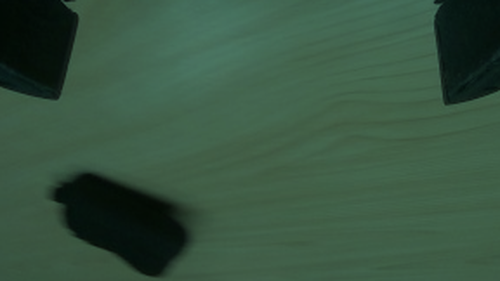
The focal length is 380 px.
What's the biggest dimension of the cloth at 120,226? 93 mm
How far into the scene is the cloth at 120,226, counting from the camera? 245 mm
